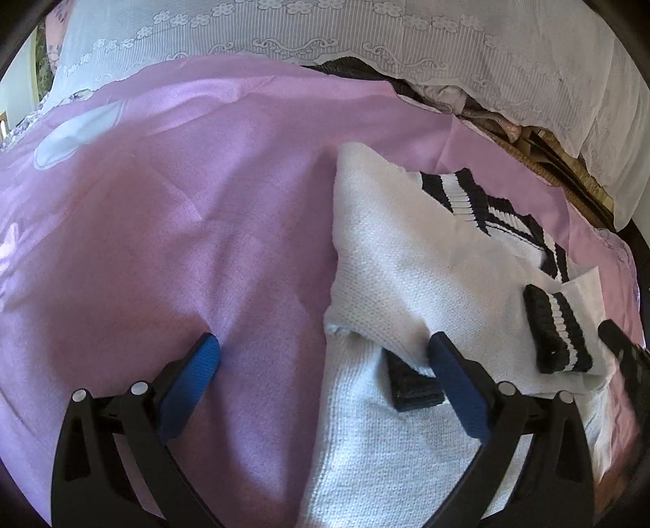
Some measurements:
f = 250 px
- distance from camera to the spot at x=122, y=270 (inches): 4
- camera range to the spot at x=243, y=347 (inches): 4
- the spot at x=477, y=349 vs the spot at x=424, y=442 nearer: spot at x=424, y=442
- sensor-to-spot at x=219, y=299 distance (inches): 4
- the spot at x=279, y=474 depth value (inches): 3
